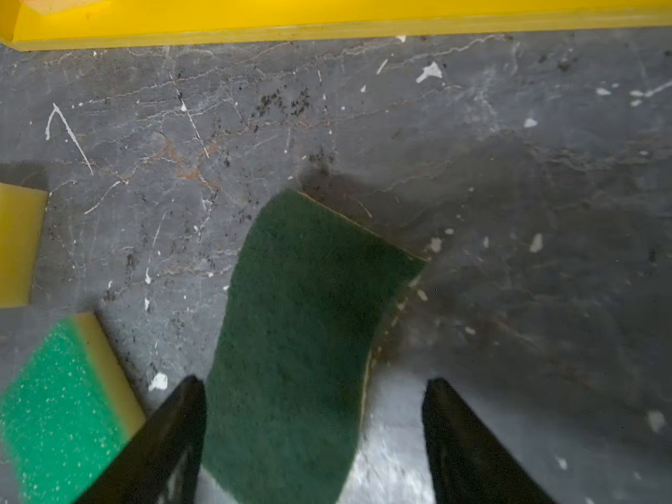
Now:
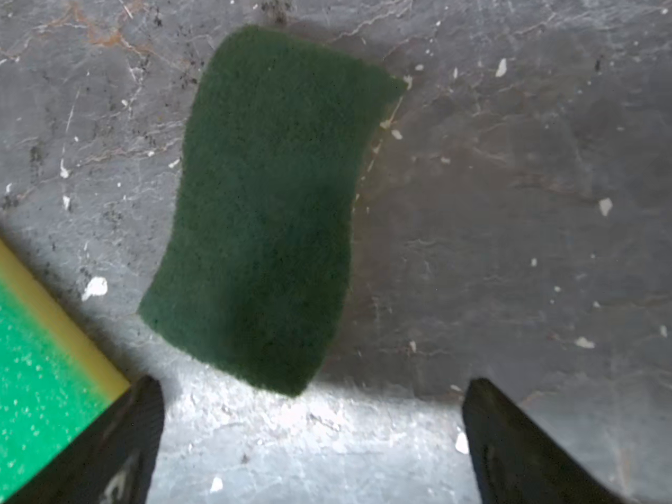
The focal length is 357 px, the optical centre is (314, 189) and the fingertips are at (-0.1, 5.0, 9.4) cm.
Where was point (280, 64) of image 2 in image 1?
[310, 234]
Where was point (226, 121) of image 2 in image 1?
[262, 277]
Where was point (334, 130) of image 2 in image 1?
[350, 303]
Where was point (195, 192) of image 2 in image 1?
[232, 334]
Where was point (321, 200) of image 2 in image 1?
[334, 368]
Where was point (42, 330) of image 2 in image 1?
[115, 417]
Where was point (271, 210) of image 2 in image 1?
[290, 367]
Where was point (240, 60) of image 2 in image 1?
[279, 223]
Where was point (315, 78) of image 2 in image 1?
[338, 252]
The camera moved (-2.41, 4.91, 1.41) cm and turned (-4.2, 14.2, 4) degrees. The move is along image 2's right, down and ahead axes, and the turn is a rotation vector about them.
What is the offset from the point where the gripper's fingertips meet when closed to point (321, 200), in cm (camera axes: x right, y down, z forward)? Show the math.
In image 1: (334, 368)
Lens distortion: small, but non-square pixels can throw off triangulation
Depth by eye ~ 12.3 cm
Right of the camera = (x - centre x) * depth / focal length = (321 - 314) * 12.3 / 357 = 0.2 cm
Down from the camera = (y - centre y) * depth / focal length = (200 - 189) * 12.3 / 357 = 0.4 cm
Offset = (right, down, depth) - fingertips = (0.2, 0.4, 12.3) - (-0.1, 5.0, 9.4) = (0.3, -4.6, 2.9) cm
Would the fingertips close on that exact spot? no
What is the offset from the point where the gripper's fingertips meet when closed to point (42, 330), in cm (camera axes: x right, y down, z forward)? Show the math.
In image 1: (115, 417)
Lens distortion: small, but non-square pixels can throw off triangulation
Depth by eye ~ 13.9 cm
Right of the camera ~ -10.6 cm
Down from the camera ~ 5.2 cm
Offset = (right, down, depth) - fingertips = (-10.6, 5.2, 13.9) - (-0.1, 5.0, 9.4) = (-10.5, 0.2, 4.5) cm
Would the fingertips close on that exact spot? no
